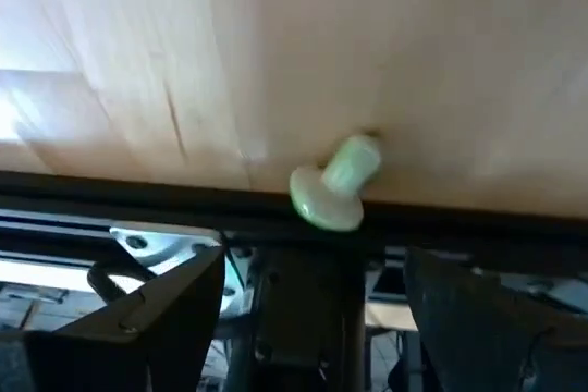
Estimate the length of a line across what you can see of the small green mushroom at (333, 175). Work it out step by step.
Physical span: about 3.2 cm
Edges: (316, 226), (345, 141)
Span in the image = sqrt((345 - 316)^2 + (226 - 141)^2) = 90 px
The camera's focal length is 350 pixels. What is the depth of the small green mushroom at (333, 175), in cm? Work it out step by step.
Distance from the camera = focal length * physical span / span in the image = 350 * 3.2 / 90 = 12.4 cm
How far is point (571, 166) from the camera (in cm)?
12.8
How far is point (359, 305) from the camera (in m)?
0.136
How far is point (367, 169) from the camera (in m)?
0.120
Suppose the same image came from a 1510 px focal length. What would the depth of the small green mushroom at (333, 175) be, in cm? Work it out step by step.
Distance from the camera = focal length * physical span / span in the image = 1510 * 3.2 / 90 = 53.7 cm
